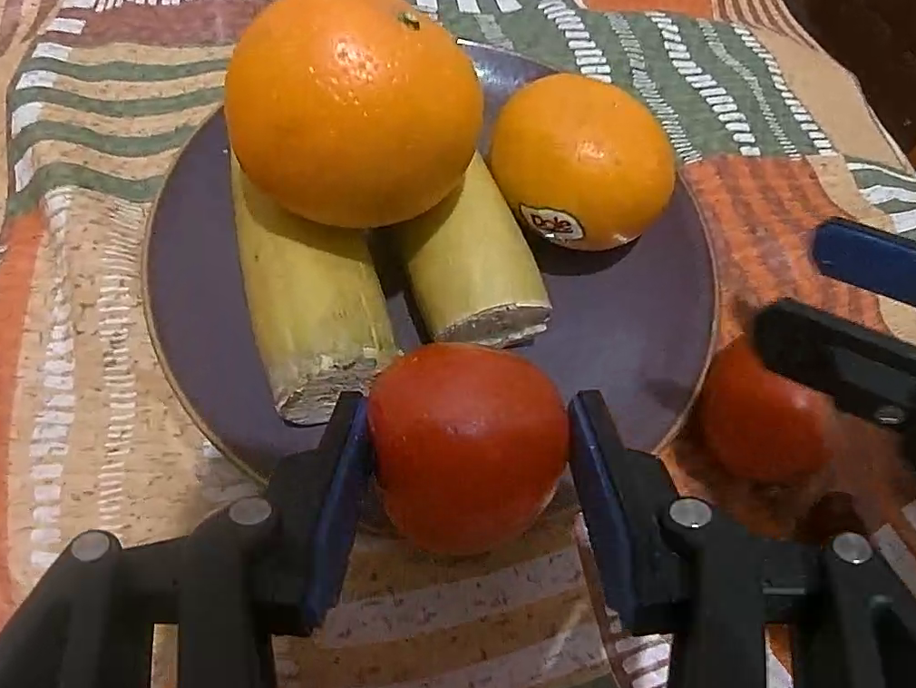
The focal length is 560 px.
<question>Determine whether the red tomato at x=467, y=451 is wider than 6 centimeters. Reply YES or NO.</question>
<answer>NO</answer>
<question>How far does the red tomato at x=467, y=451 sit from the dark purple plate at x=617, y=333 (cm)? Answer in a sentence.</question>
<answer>The actual distance between the dark purple plate at x=617, y=333 and the red tomato at x=467, y=451 is close to 9.5 centimeters.</answer>
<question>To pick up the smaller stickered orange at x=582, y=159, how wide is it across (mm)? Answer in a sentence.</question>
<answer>To grasp the smaller stickered orange at x=582, y=159, the gripper must open about 61 millimeters.</answer>
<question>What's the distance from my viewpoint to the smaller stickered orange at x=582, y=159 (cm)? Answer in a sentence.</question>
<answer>The camera is separated from the smaller stickered orange at x=582, y=159 by 16.3 centimeters.</answer>
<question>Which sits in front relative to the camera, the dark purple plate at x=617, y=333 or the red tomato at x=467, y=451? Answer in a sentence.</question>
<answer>In this photo, of the dark purple plate at x=617, y=333 and the red tomato at x=467, y=451, the one closer to the camera is the red tomato.</answer>
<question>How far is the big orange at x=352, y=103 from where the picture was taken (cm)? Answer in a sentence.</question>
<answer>From where the picture was taken, the big orange at x=352, y=103 is about 11.3 centimeters away.</answer>
